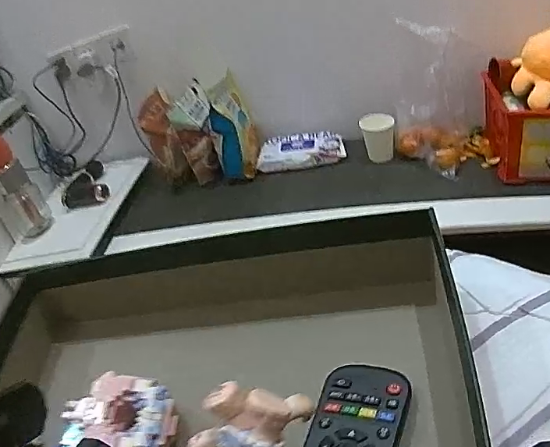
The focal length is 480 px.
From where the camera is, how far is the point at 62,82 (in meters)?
1.132

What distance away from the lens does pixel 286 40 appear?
1.015 metres

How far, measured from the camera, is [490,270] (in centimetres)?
29.1

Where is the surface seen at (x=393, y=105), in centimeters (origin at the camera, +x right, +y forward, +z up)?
(26.4, 106.2, 27.6)

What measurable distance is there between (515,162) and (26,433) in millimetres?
929

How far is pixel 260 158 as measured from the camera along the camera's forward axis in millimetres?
1092

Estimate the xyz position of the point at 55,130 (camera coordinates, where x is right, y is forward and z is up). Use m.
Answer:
(-0.603, 1.218, 0.274)

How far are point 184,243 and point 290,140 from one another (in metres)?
0.867

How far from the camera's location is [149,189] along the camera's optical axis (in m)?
1.168

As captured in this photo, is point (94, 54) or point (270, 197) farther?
point (94, 54)

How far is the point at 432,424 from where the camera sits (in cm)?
21.5

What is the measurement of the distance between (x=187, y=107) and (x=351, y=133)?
1.257 ft

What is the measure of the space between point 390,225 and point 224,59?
89.9cm

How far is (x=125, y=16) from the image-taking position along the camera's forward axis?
1.026 metres

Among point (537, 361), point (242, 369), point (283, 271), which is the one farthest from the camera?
point (283, 271)

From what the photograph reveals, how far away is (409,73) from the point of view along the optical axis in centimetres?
94.7

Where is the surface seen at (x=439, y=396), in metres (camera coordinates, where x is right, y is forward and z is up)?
(0.084, 0.225, -0.087)

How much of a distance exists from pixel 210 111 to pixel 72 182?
41.7 cm

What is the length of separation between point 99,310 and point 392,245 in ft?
0.675

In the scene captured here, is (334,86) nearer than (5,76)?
Yes

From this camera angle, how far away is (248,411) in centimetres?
17.7

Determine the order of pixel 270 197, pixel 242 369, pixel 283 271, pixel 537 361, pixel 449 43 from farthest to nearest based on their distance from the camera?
1. pixel 270 197
2. pixel 449 43
3. pixel 283 271
4. pixel 242 369
5. pixel 537 361

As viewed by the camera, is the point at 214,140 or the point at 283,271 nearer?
the point at 283,271
